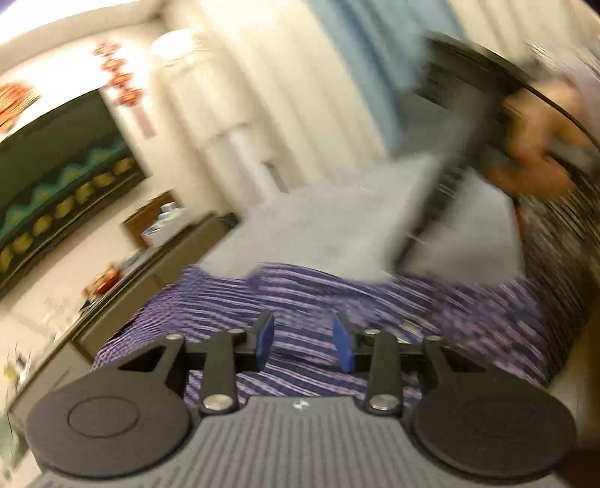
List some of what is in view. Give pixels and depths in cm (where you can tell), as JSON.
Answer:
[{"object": "checked shirt", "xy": [338, 300]}, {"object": "grey desk", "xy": [338, 214], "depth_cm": 46.8}]

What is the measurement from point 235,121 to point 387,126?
998 mm

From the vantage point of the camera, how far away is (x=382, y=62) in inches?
57.89

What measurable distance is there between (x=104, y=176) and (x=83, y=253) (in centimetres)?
48.2

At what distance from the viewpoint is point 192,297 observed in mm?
441

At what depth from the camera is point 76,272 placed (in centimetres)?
124.8

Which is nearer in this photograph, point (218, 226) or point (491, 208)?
point (491, 208)

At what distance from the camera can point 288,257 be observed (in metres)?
0.421

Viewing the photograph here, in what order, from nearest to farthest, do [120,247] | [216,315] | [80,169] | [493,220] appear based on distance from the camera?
[493,220] → [216,315] → [80,169] → [120,247]

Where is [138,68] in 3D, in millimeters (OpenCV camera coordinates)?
(-1294, -1455, 1537)

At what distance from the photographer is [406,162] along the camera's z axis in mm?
528

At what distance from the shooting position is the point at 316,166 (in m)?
1.926

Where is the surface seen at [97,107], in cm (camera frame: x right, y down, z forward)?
(-133.9, -94.8, 125.6)

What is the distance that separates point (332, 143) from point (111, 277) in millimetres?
1586

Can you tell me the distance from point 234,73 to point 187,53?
394mm

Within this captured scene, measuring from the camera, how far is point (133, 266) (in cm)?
137.3

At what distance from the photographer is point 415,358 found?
8.7cm

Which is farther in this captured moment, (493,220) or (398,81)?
(398,81)
